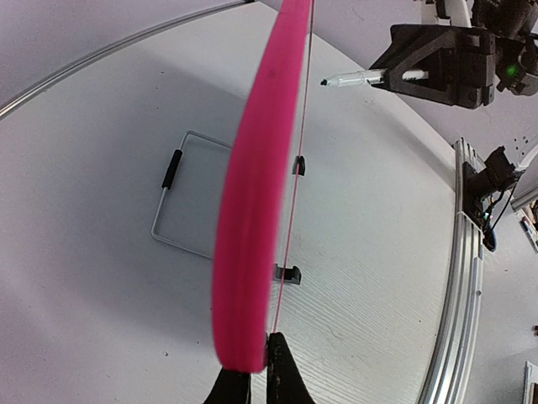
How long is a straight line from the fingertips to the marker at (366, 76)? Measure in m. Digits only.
0.171
